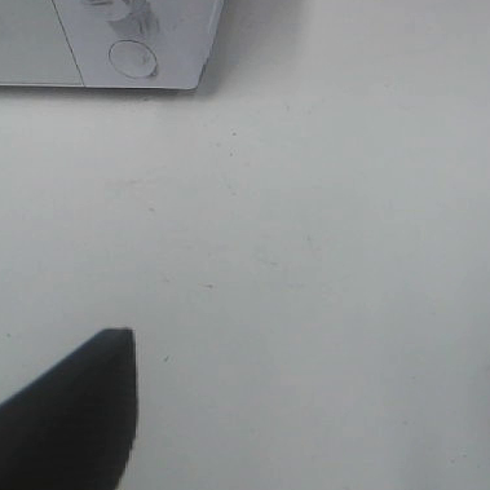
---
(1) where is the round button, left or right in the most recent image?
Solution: left
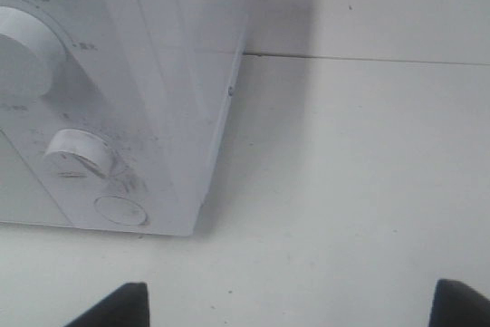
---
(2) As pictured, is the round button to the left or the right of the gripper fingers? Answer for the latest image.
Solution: left
